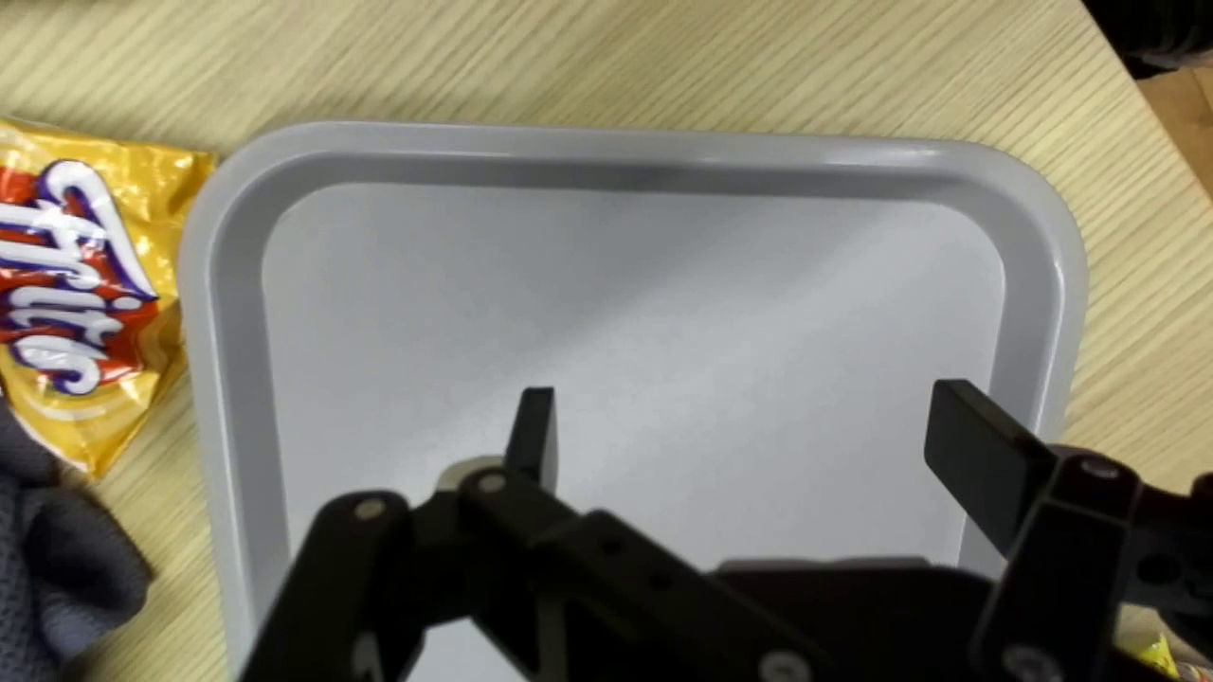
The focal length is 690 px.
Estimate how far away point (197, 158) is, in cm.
22.8
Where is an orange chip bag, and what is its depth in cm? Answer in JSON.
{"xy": [77, 273], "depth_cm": 22.3}
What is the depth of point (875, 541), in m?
0.284
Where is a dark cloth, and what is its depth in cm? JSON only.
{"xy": [67, 557], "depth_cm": 25.8}
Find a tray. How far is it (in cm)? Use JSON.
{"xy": [624, 285], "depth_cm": 25.2}
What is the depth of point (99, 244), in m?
0.222
